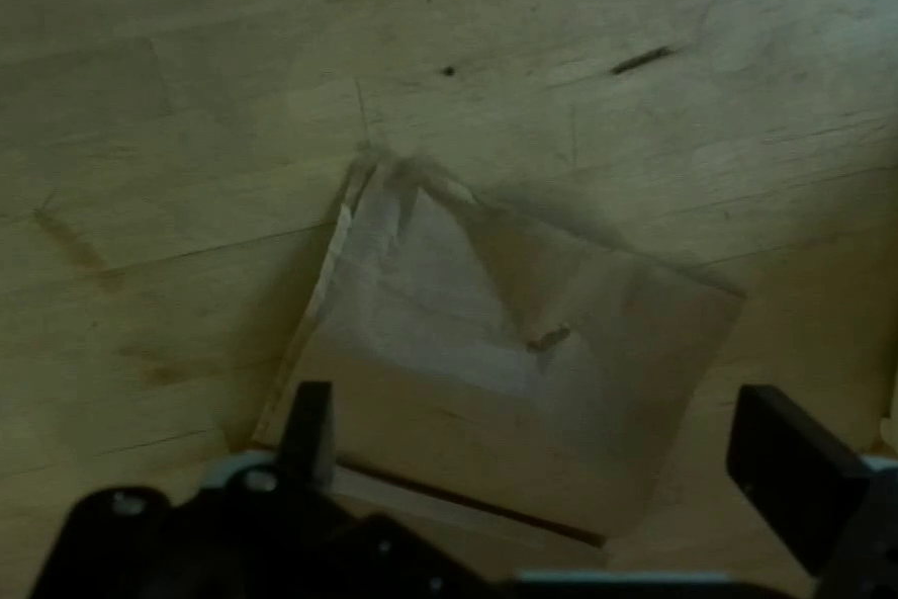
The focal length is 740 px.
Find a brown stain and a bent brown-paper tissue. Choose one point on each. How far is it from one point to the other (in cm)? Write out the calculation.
Brown stain: at (76, 250), depth ≈ 25.2 cm
Bent brown-paper tissue: at (512, 346), depth ≈ 28.3 cm
Offset across the image ≈ 15.7 cm
Depth offset = 28.3 - 25.2 = 3.1 cm
Distance = sqrt(offset across the image^2 + depth offset^2) = sqrt(15.7^2 + 3.1^2) = 16.0 cm
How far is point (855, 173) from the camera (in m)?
0.278
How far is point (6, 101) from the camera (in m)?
0.231
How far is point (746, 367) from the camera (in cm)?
30.7
